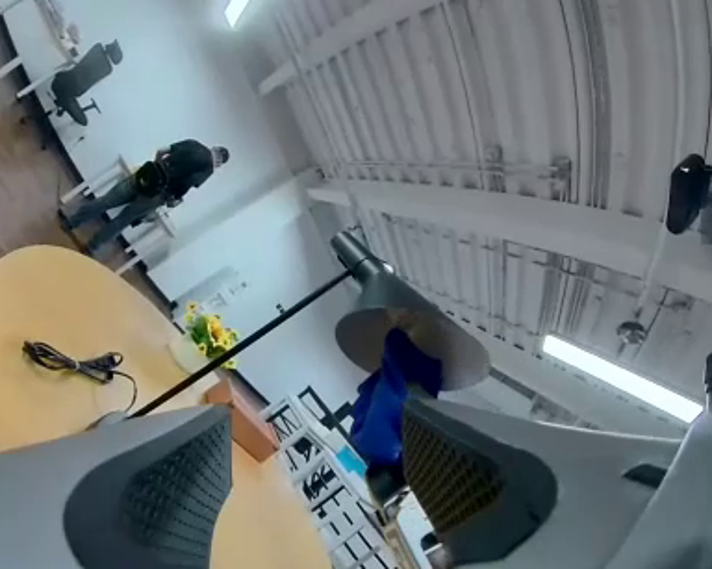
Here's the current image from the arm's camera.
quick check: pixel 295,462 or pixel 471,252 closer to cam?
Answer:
pixel 471,252
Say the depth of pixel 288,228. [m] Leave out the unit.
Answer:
4.13
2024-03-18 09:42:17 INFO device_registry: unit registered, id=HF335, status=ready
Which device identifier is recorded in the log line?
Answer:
The recorded device identifier is HF335.
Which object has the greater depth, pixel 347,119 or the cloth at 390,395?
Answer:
pixel 347,119
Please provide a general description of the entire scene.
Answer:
The photo shows an indoor workspace at a tilted angle, with a light wooden table, a dark-coloured lamp, yellow flowers and a blue cloth. A person stands in the background near an office chair, and white shelving is visible beyond the table. Overhead is a pale corrugated ceiling with long, bright light fixtures.
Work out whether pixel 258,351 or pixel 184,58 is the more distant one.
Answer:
pixel 258,351
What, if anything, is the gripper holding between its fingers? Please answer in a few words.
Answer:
Nothing appears to be held.
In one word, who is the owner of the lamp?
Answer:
Unknown
